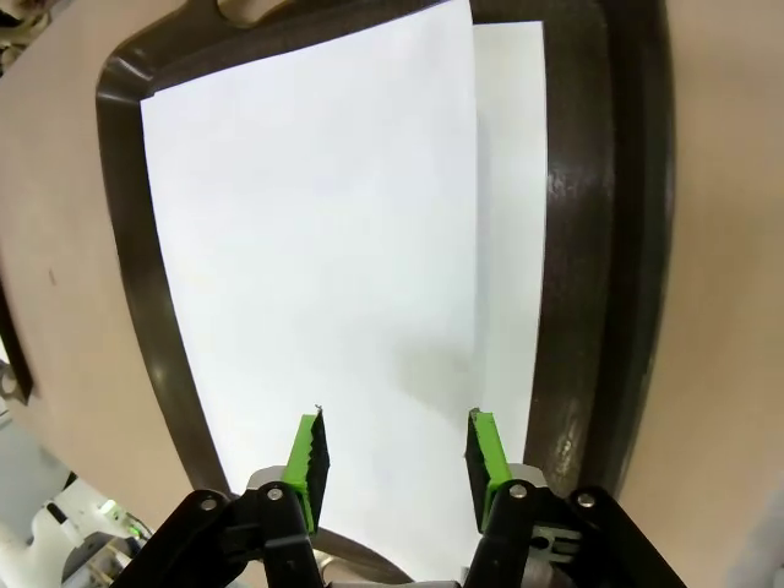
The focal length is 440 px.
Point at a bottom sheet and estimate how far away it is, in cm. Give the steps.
Location: (511, 210)
Endpoints: (476, 241), (544, 242)
Size in pixels = sqrt((544 - 476)**2 + (242 - 241)**2) = 68 px
Real size ~ 2.6 cm
Distance = focal length * real size / size in pixels = 440 * 2.6 / 68 = 16.8 cm
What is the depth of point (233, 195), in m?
0.206
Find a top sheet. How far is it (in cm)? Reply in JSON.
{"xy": [317, 271], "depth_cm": 20.3}
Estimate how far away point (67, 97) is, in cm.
24.6
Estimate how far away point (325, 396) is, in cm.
23.1
